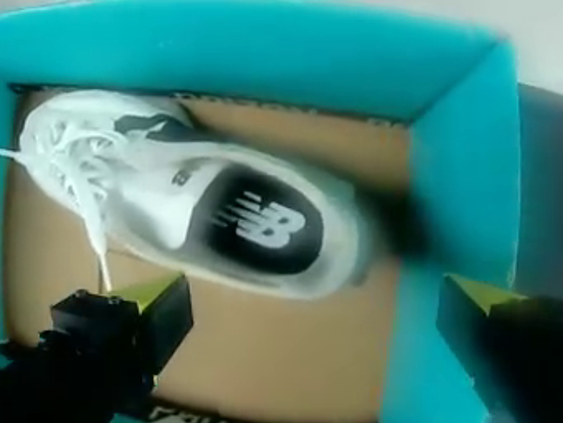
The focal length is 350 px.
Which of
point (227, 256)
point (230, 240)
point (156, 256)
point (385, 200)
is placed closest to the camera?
point (156, 256)

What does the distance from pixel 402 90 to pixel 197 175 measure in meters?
0.13

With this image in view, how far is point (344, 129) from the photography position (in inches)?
10.37

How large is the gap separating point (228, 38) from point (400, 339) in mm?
236

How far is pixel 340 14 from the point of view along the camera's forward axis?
0.12 m

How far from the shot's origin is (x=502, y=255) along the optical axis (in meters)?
0.12

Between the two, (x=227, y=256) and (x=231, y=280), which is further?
(x=227, y=256)

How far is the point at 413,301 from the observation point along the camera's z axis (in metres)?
0.23

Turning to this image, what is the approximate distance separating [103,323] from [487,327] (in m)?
0.09

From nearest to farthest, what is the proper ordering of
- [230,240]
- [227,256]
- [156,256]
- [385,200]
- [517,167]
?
[517,167] < [156,256] < [227,256] < [230,240] < [385,200]

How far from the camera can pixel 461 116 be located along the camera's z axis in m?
0.16

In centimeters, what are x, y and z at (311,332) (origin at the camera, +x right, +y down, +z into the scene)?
(2.2, 9.9, 27.0)

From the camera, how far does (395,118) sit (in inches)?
9.64

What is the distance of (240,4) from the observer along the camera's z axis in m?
0.12

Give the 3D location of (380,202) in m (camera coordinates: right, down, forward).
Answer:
(0.076, -0.006, 0.263)

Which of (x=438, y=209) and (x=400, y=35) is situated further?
(x=438, y=209)

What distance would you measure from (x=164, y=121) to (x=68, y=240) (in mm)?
163

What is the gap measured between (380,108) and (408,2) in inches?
5.34

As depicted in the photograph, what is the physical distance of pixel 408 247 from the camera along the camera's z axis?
9.87 inches

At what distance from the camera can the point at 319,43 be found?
0.495 ft

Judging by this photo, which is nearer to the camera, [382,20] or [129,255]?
[382,20]

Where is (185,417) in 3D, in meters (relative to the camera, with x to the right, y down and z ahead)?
(-0.087, 0.184, 0.263)

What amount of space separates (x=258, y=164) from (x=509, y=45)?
138mm
